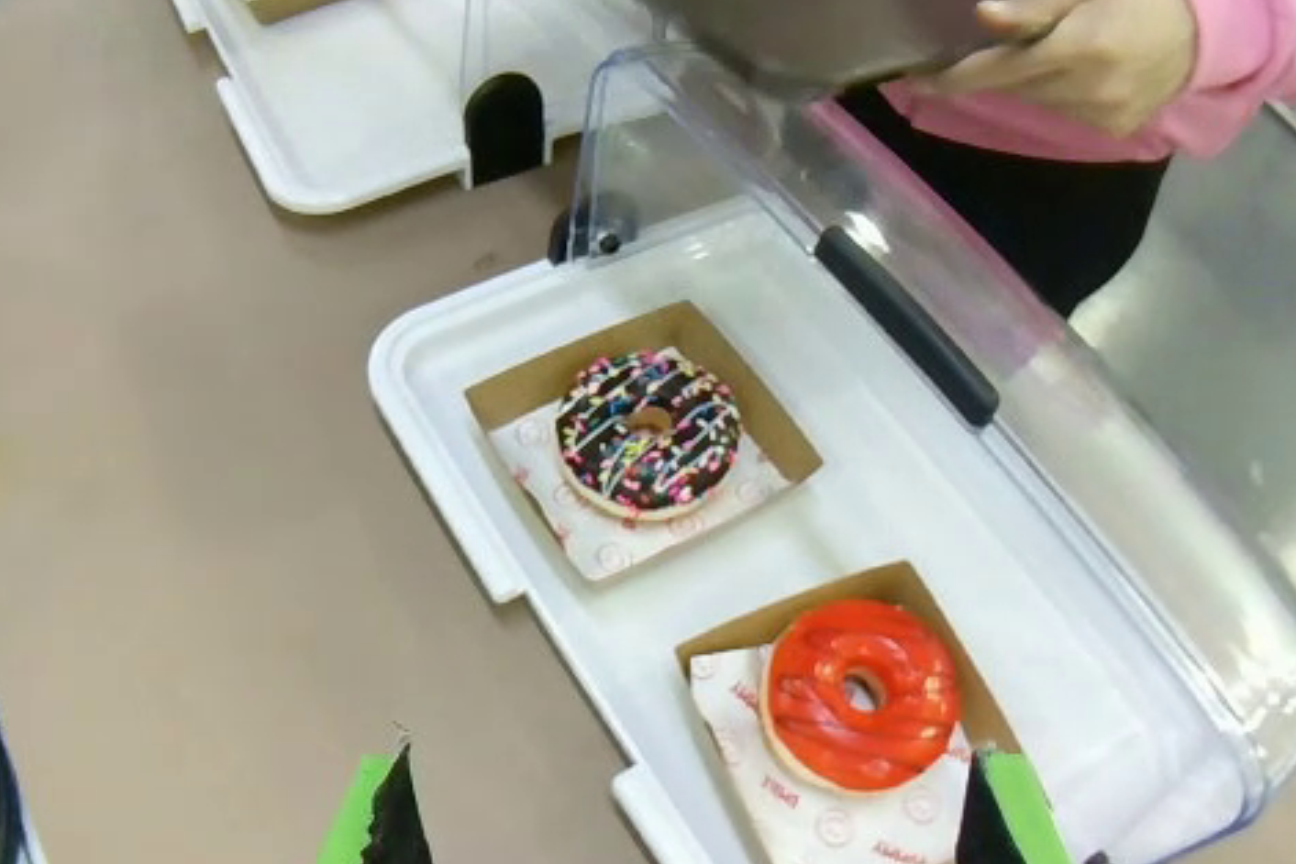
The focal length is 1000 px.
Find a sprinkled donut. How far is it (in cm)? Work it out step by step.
Location: (648, 422)
Endpoints: (573, 389), (720, 482)
Size in pixels = √((720 - 573)² + (482 - 389)²) = 174 px
Actual size ≈ 8.9 cm
Depth = focal length × actual size / size in pixels = 1000 × 8.9 / 174 = 51.1 cm
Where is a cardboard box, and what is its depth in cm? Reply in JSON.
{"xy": [898, 587], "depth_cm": 47.4}
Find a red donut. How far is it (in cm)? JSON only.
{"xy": [868, 738], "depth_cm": 42.7}
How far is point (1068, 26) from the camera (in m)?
0.375
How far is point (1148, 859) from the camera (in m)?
0.421
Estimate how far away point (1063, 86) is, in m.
0.401
